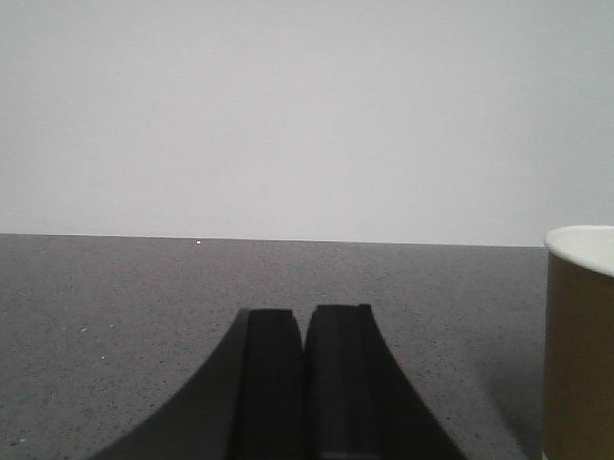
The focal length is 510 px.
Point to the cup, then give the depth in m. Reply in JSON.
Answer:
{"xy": [594, 349], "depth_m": 0.233}

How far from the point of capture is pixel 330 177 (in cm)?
67.1

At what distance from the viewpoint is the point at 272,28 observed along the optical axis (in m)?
0.624

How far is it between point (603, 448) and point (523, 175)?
0.484 meters

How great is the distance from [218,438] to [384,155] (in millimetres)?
614

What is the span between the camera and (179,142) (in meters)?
0.661

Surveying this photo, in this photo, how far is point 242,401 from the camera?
82mm

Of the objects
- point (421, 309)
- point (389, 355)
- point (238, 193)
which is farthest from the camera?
point (238, 193)

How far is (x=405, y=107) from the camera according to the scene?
646 mm

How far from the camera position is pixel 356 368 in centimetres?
9.1

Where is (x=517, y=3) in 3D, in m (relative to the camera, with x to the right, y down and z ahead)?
(0.252, -0.273, 0.612)

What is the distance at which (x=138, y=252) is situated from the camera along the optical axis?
2.061 ft

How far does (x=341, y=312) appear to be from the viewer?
110 millimetres

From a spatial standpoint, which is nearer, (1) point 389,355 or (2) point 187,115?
(1) point 389,355

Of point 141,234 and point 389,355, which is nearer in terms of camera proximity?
point 389,355

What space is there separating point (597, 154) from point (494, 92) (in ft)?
0.516

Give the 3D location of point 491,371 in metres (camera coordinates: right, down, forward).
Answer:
(0.137, 0.105, 0.388)

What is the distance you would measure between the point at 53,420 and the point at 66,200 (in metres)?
0.426
